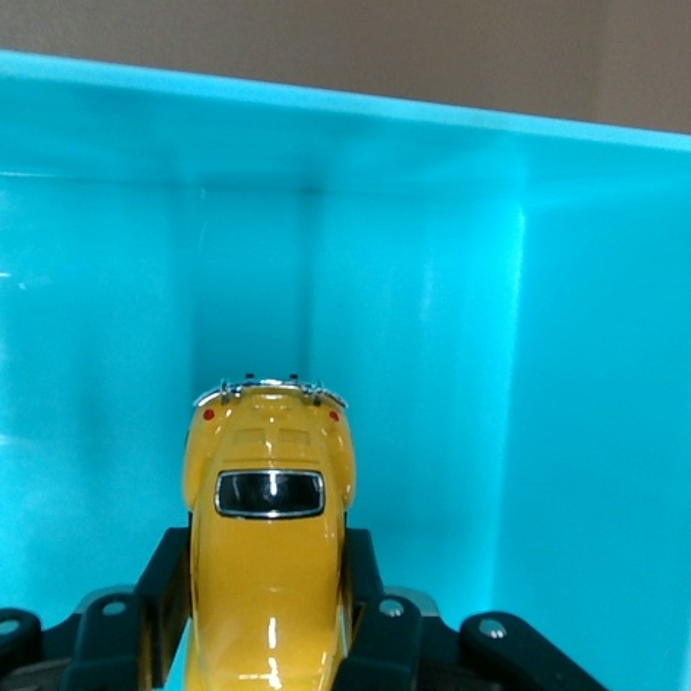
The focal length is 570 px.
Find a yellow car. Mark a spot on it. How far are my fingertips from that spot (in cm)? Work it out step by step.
Where the fingertips would meet: pixel (267, 560), depth ≈ 16.4 cm
Yellow car: pixel (266, 552), depth ≈ 12.8 cm
Forward = object depth - fingertip depth = 12.8 - 16.4 = -3.6 cm
Right of the fingertips ≈ 0.2 cm
Down from the fingertips ≈ -1.5 cm
Straight-line distance = √(forward² + right² + down²) = √((-3.6)² + 0.2² + (-1.5)²) = 3.9 cm
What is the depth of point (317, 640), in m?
0.128
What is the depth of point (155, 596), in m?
0.124
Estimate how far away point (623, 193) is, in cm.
21.6
